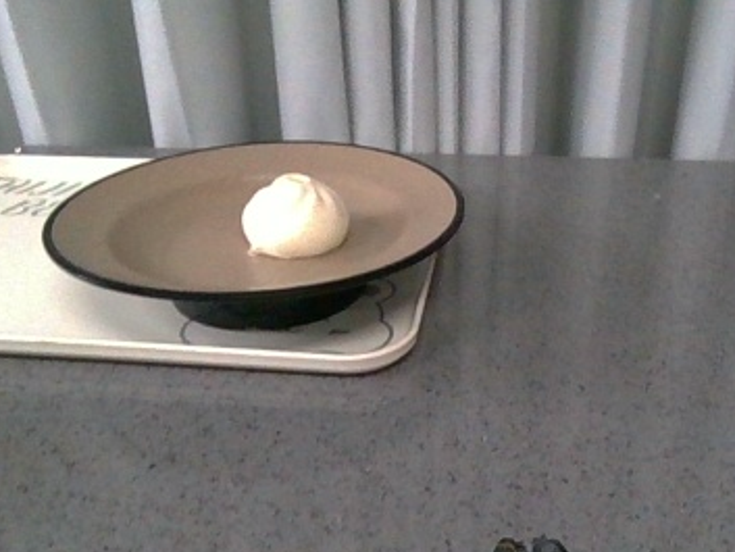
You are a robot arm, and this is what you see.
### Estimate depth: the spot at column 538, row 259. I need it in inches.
About 20 in.

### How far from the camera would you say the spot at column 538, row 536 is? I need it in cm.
30 cm from the camera.

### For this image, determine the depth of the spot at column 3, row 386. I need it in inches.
Maybe 16 in.

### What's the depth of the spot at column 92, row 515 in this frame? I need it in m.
Maybe 0.32 m.

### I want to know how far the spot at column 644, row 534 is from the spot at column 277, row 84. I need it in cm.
51 cm

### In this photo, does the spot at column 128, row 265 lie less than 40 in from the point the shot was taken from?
yes

